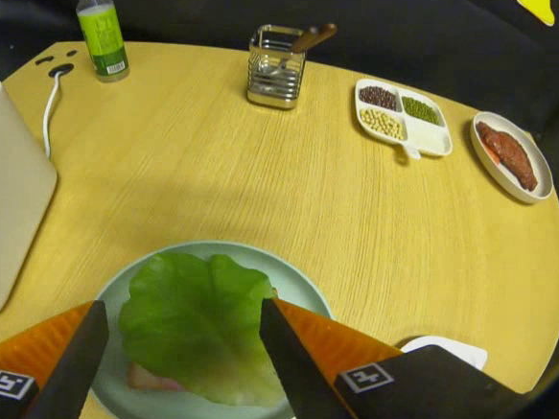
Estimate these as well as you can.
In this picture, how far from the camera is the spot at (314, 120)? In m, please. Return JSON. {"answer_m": 0.431}
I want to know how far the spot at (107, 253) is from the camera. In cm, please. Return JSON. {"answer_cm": 27.6}
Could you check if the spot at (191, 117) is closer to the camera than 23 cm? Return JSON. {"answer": false}
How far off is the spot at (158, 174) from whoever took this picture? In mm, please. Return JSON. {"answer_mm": 342}
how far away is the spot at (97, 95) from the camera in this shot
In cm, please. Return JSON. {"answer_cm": 42.3}
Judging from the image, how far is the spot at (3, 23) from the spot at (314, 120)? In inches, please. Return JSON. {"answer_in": 34.7}
